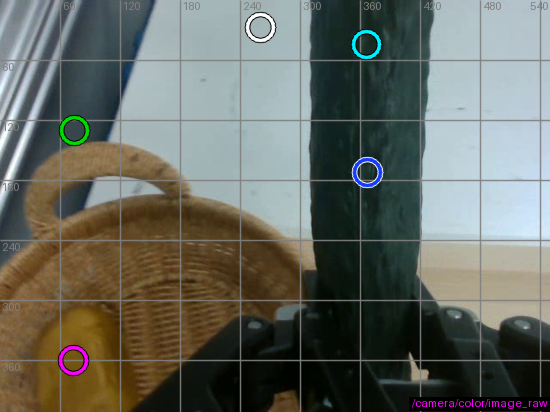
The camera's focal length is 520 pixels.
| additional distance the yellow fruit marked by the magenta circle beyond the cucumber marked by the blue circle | 8.3 inches |
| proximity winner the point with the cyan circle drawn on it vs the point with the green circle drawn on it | the point with the cyan circle drawn on it |
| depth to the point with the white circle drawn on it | 19.0 inches |
